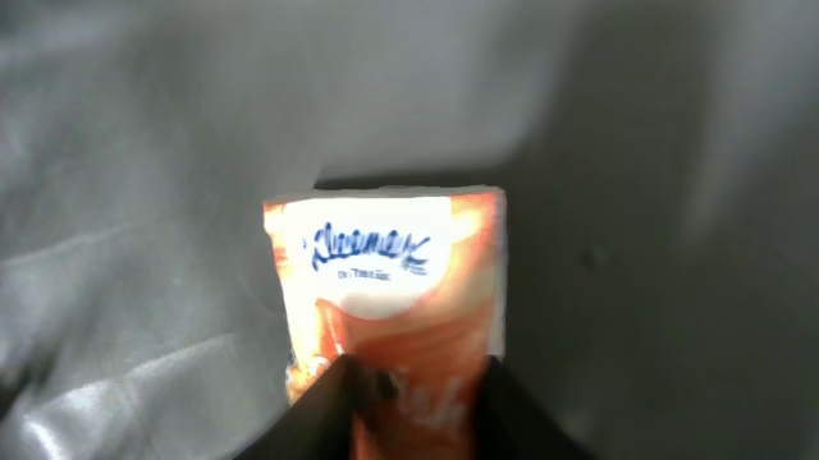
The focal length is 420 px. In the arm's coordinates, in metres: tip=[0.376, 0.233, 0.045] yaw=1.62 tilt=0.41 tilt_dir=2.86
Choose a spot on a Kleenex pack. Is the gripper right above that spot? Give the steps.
Kleenex pack: pixel (389, 267)
Going straight down, the gripper lands at: (408, 377)
Error right in the image: about -0.007 m
Error up in the image: about 0.027 m
Image right, in the arm's axes = (cos(yaw), sin(yaw)) = (cos(1.62), sin(1.62)) = (-0.049, 0.999)
Image up, in the arm's axes = (-sin(yaw), cos(yaw)) = (-0.999, -0.049)
Move = error right * image right + error up * image up = -0.007 * (-0.049, 0.999) + 0.027 * (-0.999, -0.049) = (-0.027, -0.008) m
New position = tip + move = (0.376, 0.233) + (-0.027, -0.008) = (0.349, 0.225) m
Length of the move = sqrt((-0.027)^2 + (-0.008)^2) = 0.028 m
Lined up (within 0.02 m)? 0.028 >= 0.02, so no
